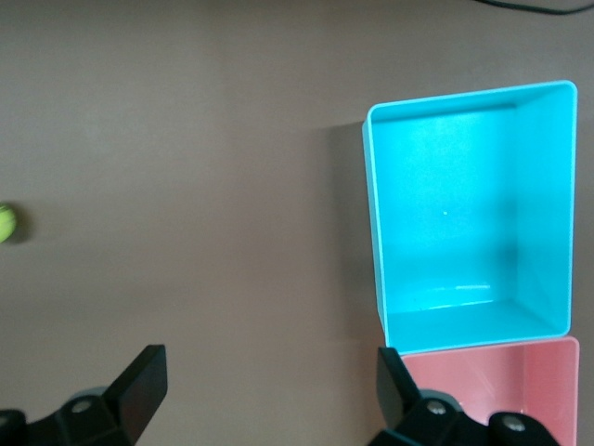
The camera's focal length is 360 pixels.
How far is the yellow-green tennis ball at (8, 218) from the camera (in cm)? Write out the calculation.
Actual size ≈ 4.7 cm
Endpoints: (8, 206), (8, 238)
Size in the image = 238 - 206 = 32 px
Depth = focal length * actual size / size in the image = 360 * 4.7 / 32 = 52.9 cm
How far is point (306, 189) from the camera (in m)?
0.532
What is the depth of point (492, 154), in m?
0.520
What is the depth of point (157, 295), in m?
0.563
